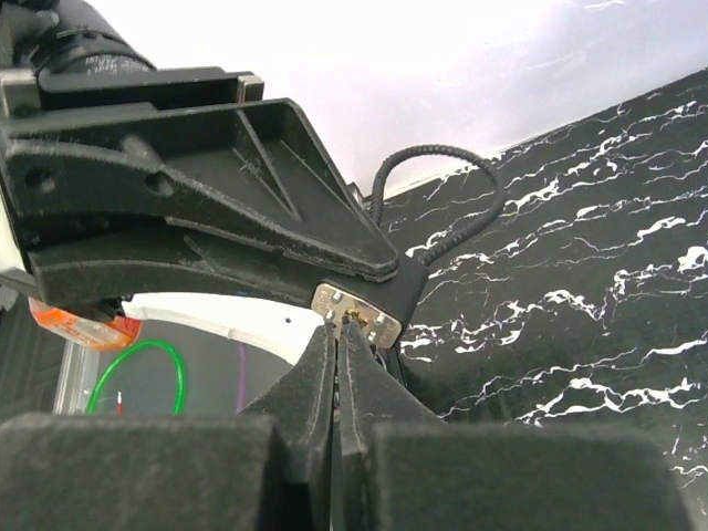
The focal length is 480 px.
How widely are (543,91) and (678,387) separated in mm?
426

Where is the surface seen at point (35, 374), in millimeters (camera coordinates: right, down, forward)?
(-1373, 471, 2017)

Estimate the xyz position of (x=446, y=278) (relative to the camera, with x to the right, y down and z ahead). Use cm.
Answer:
(12.2, 1.7, 64.0)

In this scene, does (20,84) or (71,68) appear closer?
(20,84)

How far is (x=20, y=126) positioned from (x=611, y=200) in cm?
63.7

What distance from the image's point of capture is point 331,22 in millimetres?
565

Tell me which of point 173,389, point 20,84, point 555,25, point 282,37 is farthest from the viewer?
point 173,389

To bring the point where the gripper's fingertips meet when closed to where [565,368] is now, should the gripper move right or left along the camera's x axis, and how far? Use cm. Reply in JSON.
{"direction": "right", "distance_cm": 23.7}

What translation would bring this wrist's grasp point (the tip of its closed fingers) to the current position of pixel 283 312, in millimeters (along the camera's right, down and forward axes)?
(-65, 26, 325)

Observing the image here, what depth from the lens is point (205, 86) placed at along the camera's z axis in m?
0.177

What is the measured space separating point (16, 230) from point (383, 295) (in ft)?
0.396

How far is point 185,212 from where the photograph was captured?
0.153 meters

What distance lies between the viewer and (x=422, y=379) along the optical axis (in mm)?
581

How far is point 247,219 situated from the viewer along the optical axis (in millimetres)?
152

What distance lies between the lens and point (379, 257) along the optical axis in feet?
0.519

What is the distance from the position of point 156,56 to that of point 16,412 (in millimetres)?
2004

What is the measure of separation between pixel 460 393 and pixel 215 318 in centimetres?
29.1

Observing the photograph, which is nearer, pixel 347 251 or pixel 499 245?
pixel 347 251

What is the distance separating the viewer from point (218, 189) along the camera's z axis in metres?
0.153

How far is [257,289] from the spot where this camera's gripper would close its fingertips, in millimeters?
40

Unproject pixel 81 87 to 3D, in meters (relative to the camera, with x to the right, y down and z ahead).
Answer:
(-0.087, -0.056, 0.150)

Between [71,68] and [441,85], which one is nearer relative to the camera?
[71,68]

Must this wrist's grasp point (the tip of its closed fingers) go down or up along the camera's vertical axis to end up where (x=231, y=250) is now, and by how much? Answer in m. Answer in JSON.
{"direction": "up", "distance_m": 0.026}

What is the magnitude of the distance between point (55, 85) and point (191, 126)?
0.042m

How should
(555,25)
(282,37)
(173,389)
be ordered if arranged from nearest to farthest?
(282,37), (555,25), (173,389)

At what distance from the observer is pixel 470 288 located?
2.034 feet

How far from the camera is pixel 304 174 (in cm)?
17.9
